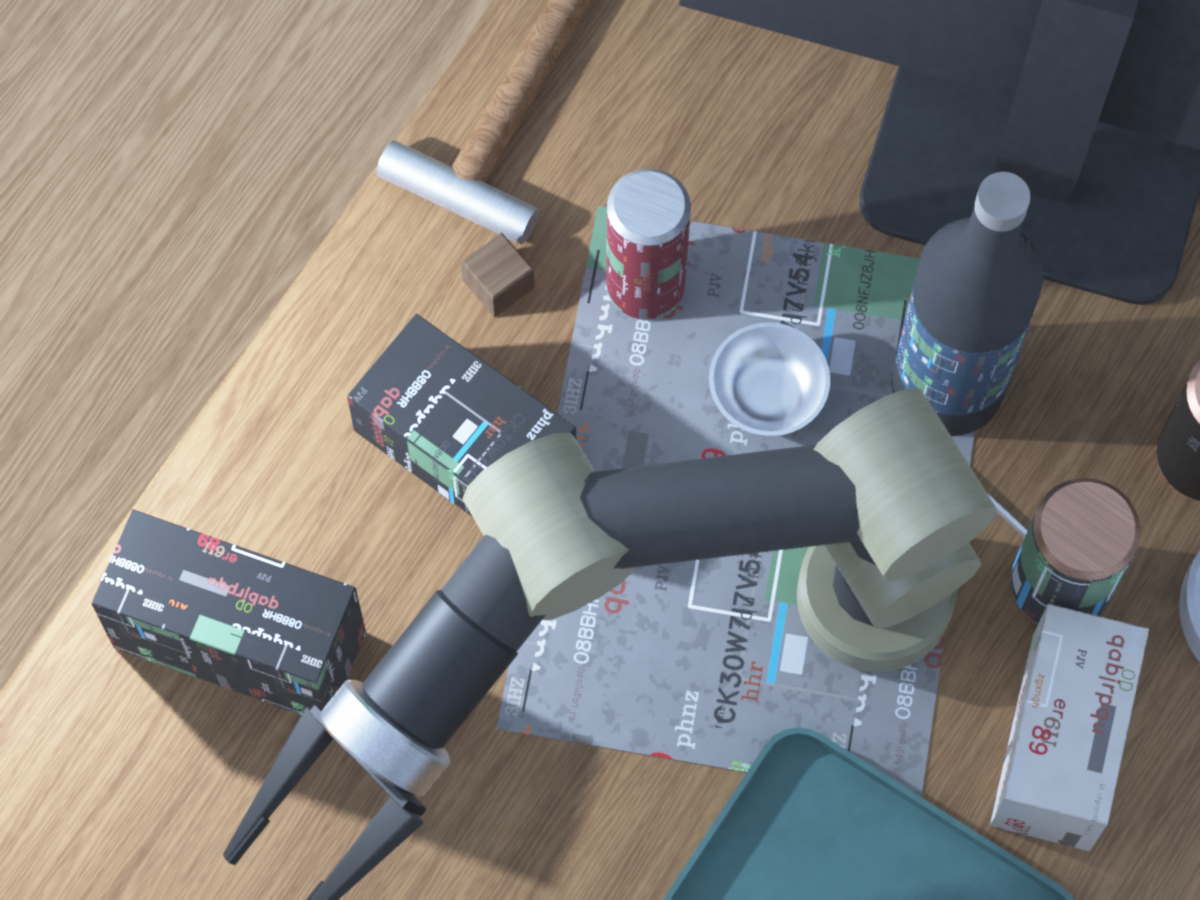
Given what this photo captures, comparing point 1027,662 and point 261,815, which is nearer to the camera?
point 261,815

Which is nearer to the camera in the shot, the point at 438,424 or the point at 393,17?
the point at 438,424

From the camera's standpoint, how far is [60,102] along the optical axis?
112.83 inches

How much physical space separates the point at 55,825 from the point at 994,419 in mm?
665

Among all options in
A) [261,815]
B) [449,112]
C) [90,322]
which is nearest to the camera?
[261,815]

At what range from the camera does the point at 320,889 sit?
1868mm

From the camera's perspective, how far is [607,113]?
2.171m

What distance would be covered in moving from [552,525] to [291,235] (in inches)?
41.02

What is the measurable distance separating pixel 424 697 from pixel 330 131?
1.102 meters

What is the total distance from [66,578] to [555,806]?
2.738 ft

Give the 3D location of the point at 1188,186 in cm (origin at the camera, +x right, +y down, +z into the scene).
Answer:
(39.8, -17.8, 214.3)

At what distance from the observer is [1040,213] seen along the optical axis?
213.6 cm

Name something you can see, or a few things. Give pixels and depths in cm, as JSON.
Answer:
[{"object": "box", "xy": [229, 614], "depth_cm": 194.6}]

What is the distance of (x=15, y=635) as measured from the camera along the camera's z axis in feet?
8.847

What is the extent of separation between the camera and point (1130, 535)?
1.941 metres

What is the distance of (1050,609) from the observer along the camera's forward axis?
1.974 metres

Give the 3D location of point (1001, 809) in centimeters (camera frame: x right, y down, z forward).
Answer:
(24.9, 22.3, 196.0)

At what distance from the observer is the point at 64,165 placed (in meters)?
2.845
